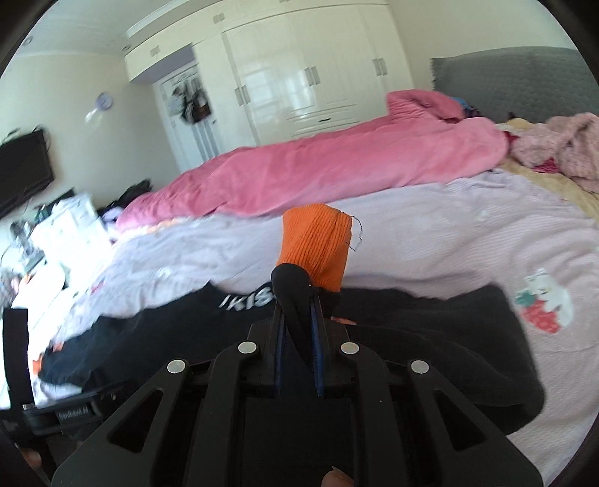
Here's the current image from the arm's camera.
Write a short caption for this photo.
A black gripper works over dark clothing and an orange knitted item on a bed in a bedroom.
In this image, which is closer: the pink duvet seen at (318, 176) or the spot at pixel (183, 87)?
The pink duvet seen at (318, 176).
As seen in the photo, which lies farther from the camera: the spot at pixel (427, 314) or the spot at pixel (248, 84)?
The spot at pixel (248, 84).
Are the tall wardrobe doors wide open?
No, they're closed.
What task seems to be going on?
Handling or folding clothes on a bed
